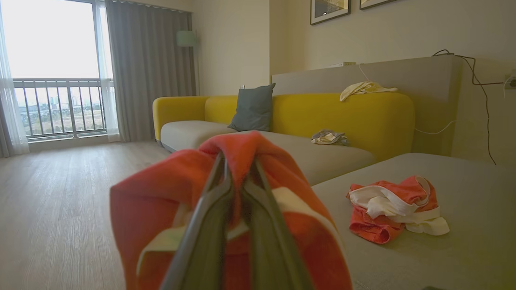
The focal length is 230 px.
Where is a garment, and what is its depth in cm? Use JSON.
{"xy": [393, 206], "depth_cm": 47.6}
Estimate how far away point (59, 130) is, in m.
2.948
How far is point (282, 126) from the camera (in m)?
1.768
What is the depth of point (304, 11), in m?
2.248
